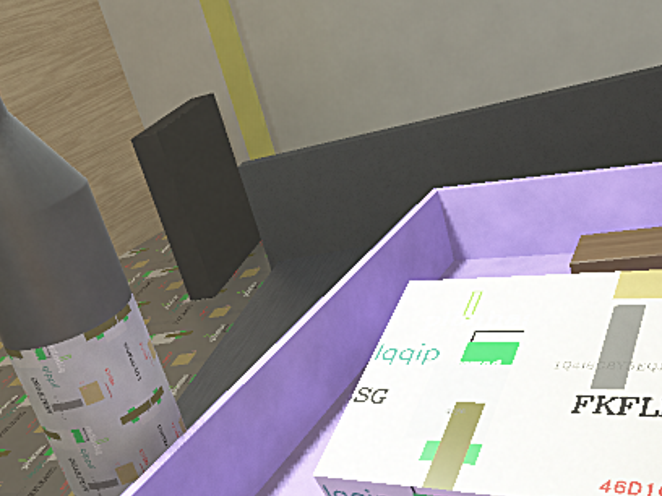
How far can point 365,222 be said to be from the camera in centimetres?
96.7

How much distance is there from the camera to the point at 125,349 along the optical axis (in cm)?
52.9

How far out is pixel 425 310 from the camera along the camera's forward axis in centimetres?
55.3

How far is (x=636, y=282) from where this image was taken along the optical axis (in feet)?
1.646

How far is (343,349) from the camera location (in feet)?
2.231

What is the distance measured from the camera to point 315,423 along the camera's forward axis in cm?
64.1

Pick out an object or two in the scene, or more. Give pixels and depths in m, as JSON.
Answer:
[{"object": "bottle", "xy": [57, 299], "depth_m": 0.499}, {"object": "box", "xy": [584, 427], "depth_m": 0.433}]

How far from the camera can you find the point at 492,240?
2.736ft
